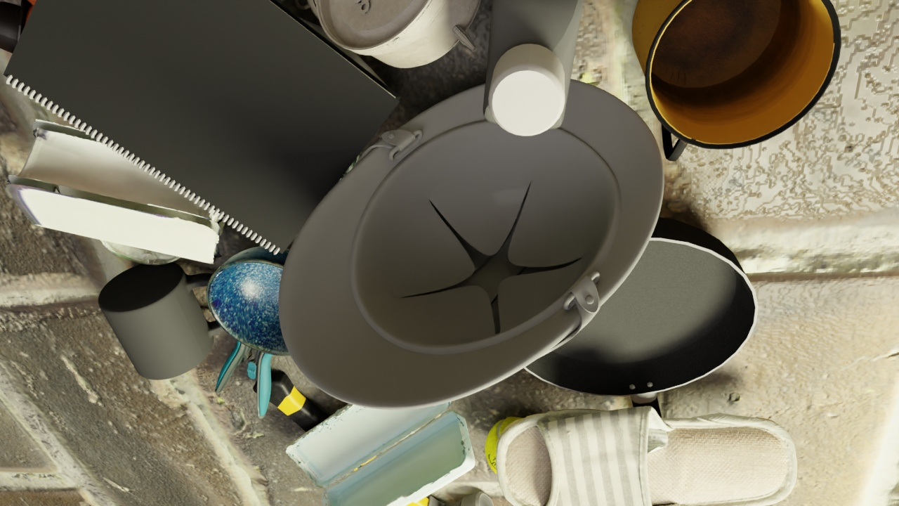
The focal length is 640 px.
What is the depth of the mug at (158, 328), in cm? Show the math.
Opposite edges: (110, 325), (219, 326)
Actual span ≈ 10.6 cm
Apparent span = √((219 − 110)² + (326 − 325)²) = 109 px
Depth = focal length × actual span / apparent span = 640 × 10.6 / 109 = 62.2 cm
